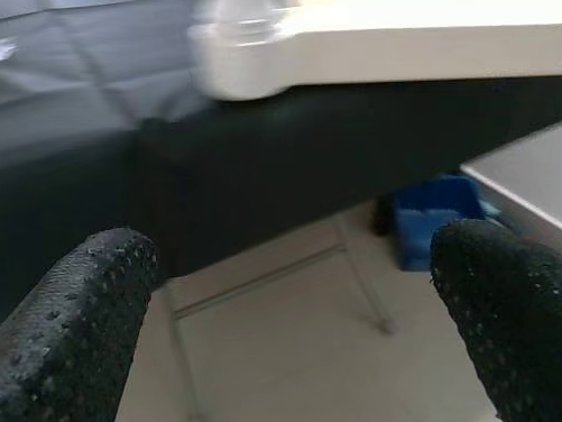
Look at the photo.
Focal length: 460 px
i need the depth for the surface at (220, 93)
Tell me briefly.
The surface at (220, 93) sits 31.8 cm from the camera.
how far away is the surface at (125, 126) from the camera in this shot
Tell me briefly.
The estimated depth of the surface at (125, 126) from the camera is 29.7 cm.
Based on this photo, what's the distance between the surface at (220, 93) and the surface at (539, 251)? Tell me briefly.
The distance from the surface at (220, 93) to the surface at (539, 251) is 26.9 cm.
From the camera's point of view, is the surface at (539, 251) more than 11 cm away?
no
